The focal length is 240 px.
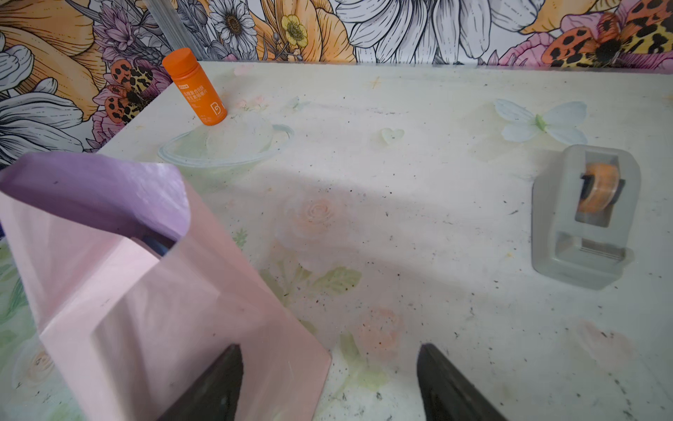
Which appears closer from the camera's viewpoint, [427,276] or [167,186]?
[167,186]

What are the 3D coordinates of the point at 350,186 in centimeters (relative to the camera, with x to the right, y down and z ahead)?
(2.8, -4.5, 31.9)

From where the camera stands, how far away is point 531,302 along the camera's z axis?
213 mm

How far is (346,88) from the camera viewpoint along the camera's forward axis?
437mm

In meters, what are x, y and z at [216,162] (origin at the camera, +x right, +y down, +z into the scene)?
(-0.194, -0.096, 0.403)

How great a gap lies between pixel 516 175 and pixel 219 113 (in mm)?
491

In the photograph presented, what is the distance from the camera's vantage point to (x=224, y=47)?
0.626m

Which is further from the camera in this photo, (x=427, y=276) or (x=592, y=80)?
(x=592, y=80)

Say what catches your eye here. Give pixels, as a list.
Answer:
- gift box [156, 245]

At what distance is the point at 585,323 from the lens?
0.649 feet

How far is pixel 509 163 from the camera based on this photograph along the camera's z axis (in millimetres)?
289

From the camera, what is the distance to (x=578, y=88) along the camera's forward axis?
326 mm

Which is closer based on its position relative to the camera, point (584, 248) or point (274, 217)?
point (584, 248)

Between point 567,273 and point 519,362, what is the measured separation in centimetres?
8.5

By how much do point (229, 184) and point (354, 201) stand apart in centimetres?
20.1

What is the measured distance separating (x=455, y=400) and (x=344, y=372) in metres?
0.170

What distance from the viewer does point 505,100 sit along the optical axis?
0.342 m

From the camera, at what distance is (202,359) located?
0.290 ft
